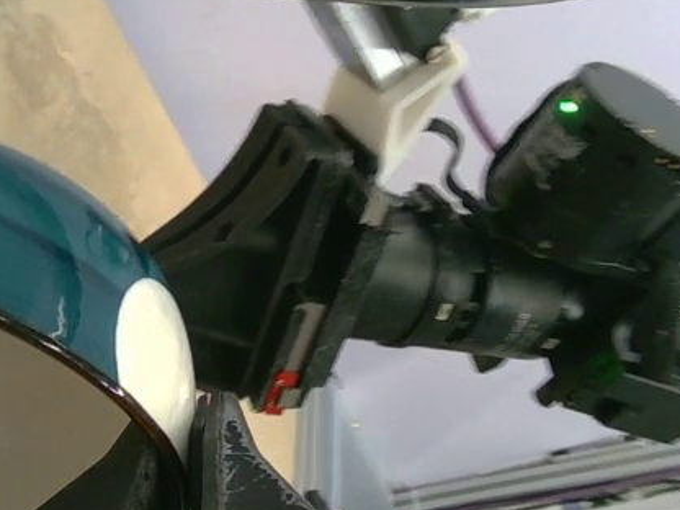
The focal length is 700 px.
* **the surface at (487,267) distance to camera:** 26.3 cm
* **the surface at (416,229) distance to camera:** 25.4 cm
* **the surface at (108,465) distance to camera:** 9.8 cm
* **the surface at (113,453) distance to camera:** 10.4 cm
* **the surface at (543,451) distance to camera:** 87.8 cm
